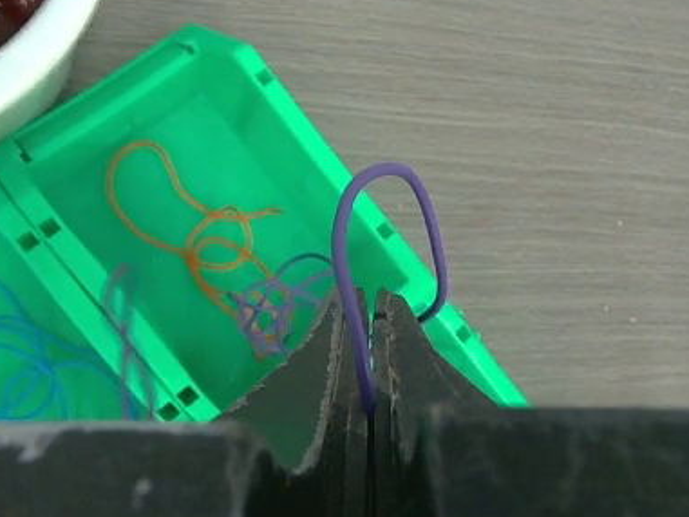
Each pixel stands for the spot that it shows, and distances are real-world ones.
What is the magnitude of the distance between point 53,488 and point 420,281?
29.6 centimetres

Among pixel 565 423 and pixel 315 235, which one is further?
pixel 315 235

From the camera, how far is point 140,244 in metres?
0.37

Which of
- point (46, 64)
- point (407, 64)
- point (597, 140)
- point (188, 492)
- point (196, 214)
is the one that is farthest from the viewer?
point (597, 140)

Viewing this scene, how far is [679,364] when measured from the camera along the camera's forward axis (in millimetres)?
462

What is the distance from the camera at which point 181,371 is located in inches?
11.71

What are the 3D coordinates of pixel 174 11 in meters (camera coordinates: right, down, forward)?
(-0.094, -0.137, 0.392)

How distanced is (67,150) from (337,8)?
0.18 meters

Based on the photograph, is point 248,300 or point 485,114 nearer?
point 248,300

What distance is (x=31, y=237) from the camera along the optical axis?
0.29 m

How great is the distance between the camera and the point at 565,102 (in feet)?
1.50

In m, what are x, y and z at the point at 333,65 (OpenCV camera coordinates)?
(-0.006, -0.114, 0.415)

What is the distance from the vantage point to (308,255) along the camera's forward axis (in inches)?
15.40

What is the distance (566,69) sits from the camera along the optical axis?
0.46m

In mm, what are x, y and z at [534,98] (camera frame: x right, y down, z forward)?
(123, -104, 450)

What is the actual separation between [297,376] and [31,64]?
0.592 ft

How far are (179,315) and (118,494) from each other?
1.146ft

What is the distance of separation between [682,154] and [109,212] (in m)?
0.38

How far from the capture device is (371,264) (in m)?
0.34

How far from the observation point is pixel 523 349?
1.417 ft

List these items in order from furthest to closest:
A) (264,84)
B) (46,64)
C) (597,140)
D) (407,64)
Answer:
(597,140) > (407,64) > (264,84) > (46,64)

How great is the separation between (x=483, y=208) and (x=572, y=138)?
8.3 centimetres
